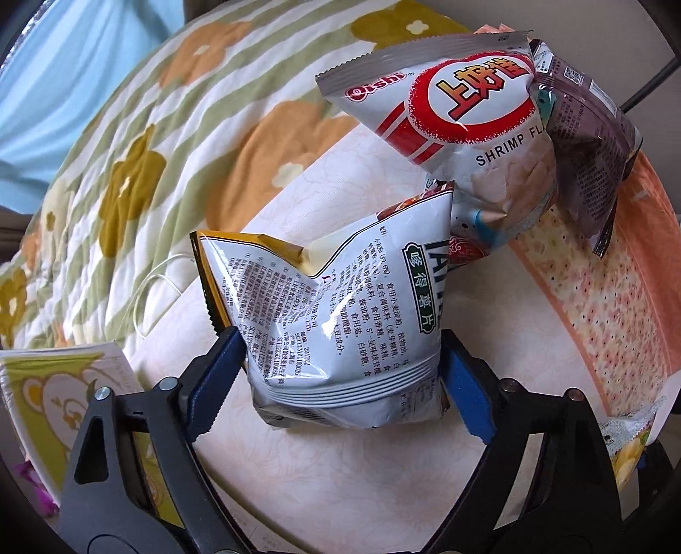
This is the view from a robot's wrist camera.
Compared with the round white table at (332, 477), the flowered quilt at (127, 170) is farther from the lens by 293 millimetres.
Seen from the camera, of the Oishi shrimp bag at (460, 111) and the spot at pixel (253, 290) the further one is the spot at pixel (253, 290).
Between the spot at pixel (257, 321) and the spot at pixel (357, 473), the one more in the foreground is the spot at pixel (257, 321).
